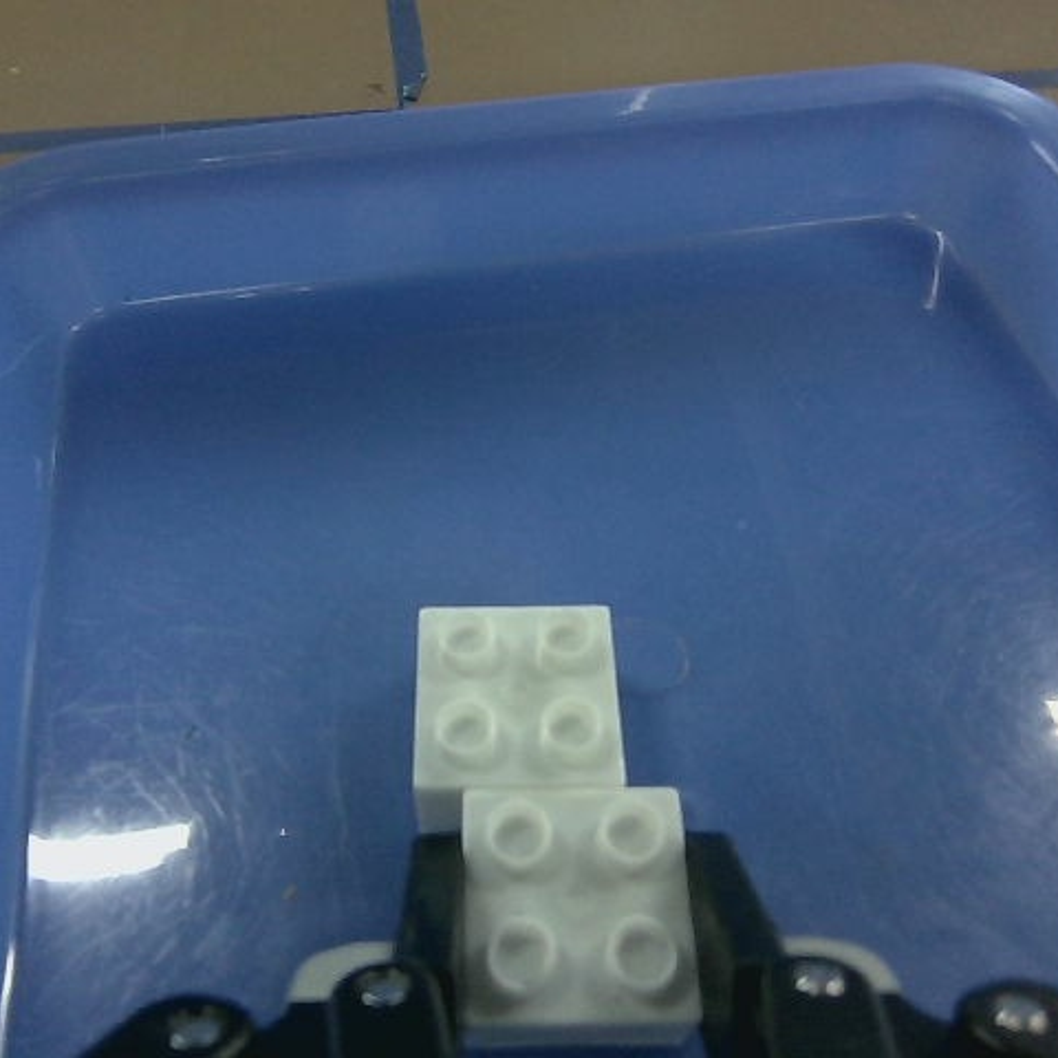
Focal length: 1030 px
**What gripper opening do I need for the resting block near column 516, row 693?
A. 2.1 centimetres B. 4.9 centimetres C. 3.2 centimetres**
C

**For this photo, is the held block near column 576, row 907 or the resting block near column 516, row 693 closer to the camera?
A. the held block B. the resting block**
A

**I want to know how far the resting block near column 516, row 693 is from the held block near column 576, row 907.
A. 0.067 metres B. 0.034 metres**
B

